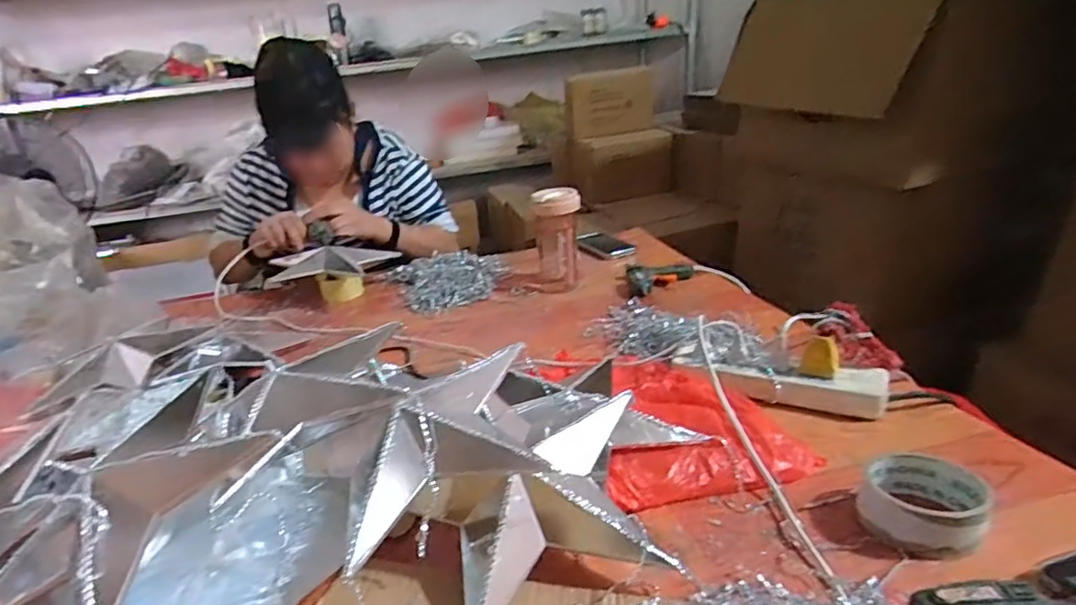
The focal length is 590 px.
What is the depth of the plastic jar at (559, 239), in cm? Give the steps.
Edges: (555, 187), (555, 291)
True span: about 19.1 cm
Span in pixels = 291 - 187 = 104 px
Distance from the camera = focal length * true span / span in pixels = 590 * 19.1 / 104 = 108.4 cm
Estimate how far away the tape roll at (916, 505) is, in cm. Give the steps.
Edges: (855, 505), (994, 505)
True span: about 11.4 cm
Span in pixels = 994 - 855 = 139 px
Distance from the camera = focal length * true span / span in pixels = 590 * 11.4 / 139 = 48.4 cm
